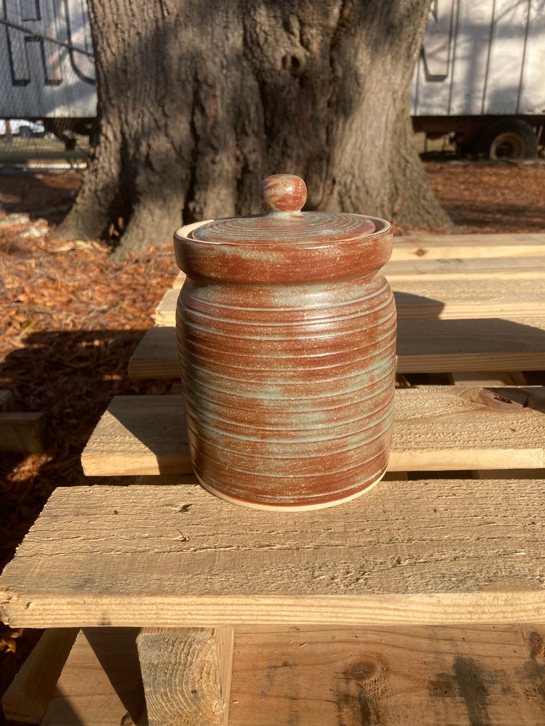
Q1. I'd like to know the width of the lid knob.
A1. 3.0 centimetres

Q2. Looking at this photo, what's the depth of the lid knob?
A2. 58.3 centimetres

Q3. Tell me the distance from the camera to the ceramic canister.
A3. 54.5 centimetres

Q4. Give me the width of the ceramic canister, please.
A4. 12.9 centimetres

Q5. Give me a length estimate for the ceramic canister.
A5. 20.4 centimetres

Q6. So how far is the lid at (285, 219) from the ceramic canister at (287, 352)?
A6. 9.3 centimetres

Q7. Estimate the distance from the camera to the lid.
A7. 58.3 centimetres

